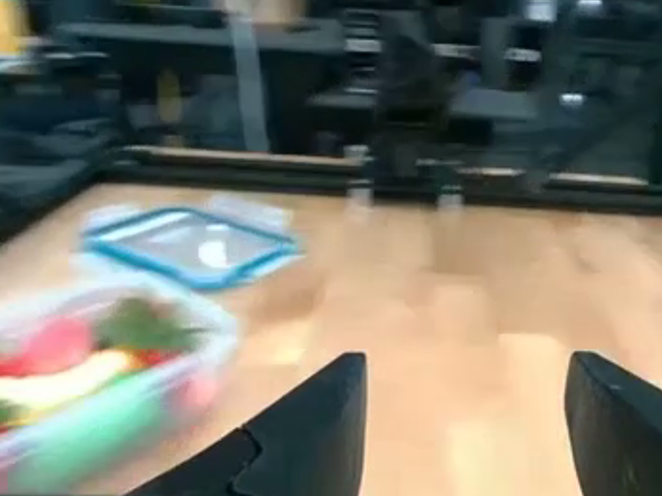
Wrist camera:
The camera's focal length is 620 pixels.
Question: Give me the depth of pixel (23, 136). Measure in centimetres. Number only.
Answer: 317.4

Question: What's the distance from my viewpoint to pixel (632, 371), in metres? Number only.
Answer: 0.406

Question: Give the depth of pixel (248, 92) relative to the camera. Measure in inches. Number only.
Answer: 41.4

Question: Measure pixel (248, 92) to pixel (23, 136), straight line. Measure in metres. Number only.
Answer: 2.514

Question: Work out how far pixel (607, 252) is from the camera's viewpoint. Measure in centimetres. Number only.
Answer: 60.1

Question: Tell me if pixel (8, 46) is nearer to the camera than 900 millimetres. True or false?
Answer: false

